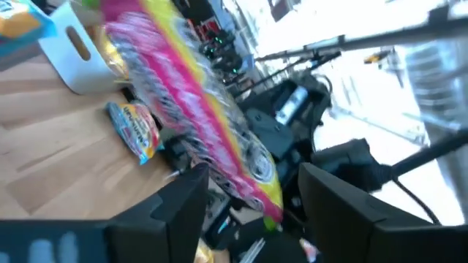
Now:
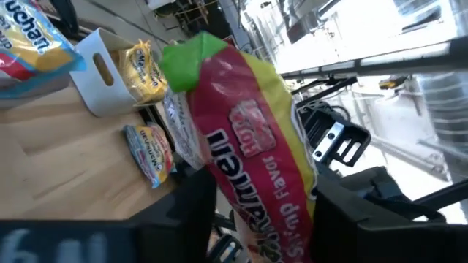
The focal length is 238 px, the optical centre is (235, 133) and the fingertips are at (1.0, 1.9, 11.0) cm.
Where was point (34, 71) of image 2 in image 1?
[0, 37]
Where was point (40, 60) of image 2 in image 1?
[6, 25]
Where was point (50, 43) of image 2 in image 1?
[16, 6]
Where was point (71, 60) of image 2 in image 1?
[39, 25]
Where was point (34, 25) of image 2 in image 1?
out of view
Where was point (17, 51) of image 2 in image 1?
out of view
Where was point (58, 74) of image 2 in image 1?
[26, 42]
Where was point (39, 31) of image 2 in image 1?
out of view
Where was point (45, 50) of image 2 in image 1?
[11, 14]
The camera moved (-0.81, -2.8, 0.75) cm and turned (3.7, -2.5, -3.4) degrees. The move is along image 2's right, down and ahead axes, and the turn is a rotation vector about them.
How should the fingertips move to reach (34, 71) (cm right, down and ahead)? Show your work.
Same point in image 1: (0, 37)
Lens distortion: small
With the camera's turn undone = (0, 37) rotated by (-3.7, 2.5, 3.4) degrees = (30, 45)
Parallax in y = 45 - 71 = -26 px
Pixels from centre = 45 - 133 = -88 px
Depth = (focal length × move down - pixels from centre × move ahead) / parallax = (238 × (-2.8) - (-88) × 0.75) / (-26) = (-666.4 - (-66)) / (-26) = -600.4 / (-26) = 23.1 cm
Right of the camera ≈ -19.9 cm
Down from the camera ≈ -6.1 cm
Offset = (right, down, depth) - fingertips = (-19.9, -6.1, 23.1) - (1.0, 1.9, 11.0) = (-20.9, -8.0, 12.1) cm
Between the fingers? no
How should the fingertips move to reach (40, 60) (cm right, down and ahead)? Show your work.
Same point in image 1: (6, 25)
Lens distortion: small
With the camera's turn undone = (6, 25) rotated by (-3.7, 2.5, 3.4) degrees = (37, 35)
Parallax in y = 35 - 60 = -25 px
Pixels from centre = 35 - 133 = -98 px
Depth = (focal length × move down - pixels from centre × move ahead) / parallax = (238 × (-2.8) - (-98) × 0.75) / (-25) = (-666.4 - (-73.5)) / (-25) = -592.9 / (-25) = 23.7 cm
Right of the camera ≈ -19.7 cm
Down from the camera ≈ -7.4 cm
Offset = (right, down, depth) - fingertips = (-19.7, -7.4, 23.7) - (1.0, 1.9, 11.0) = (-20.7, -9.3, 12.7) cm
Between the fingers? no
